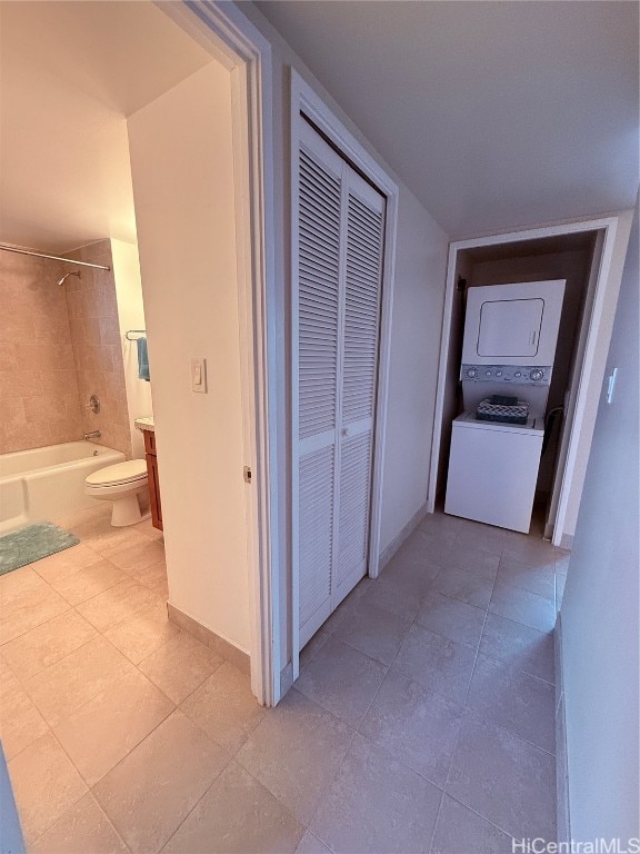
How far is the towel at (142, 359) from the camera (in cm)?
247.3
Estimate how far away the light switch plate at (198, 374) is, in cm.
123.2
